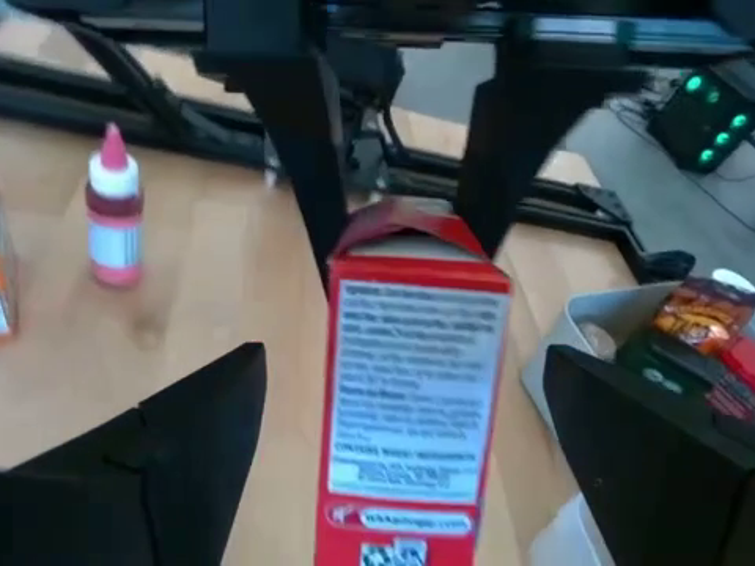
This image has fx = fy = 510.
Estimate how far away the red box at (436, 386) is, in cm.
11.8
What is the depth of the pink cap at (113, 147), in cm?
30.4
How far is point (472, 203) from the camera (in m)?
0.137
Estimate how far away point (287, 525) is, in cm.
29.4
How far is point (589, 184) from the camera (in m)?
0.679
